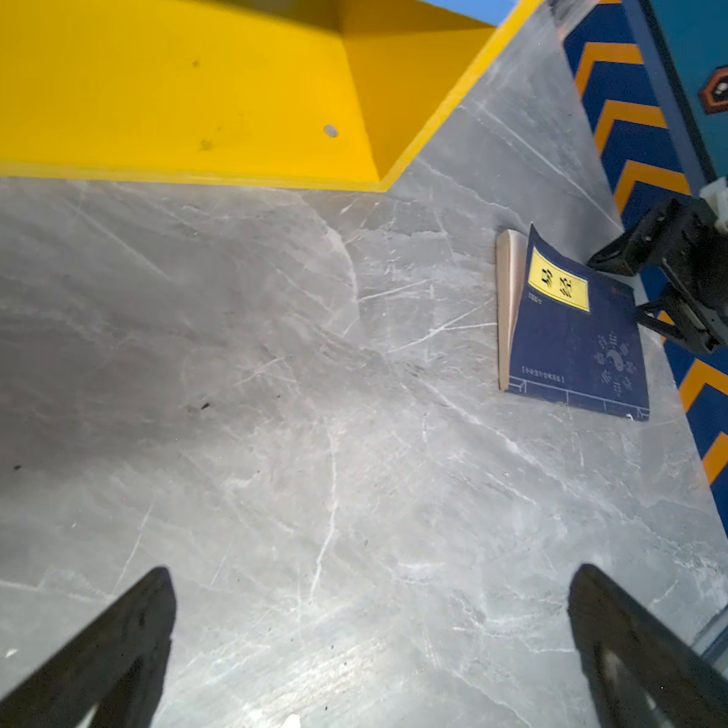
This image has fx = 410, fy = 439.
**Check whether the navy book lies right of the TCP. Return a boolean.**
true

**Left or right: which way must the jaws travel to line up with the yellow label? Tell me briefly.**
Right, as far as I can tell.

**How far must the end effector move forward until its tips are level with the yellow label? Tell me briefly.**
That'd be 29.3 cm.

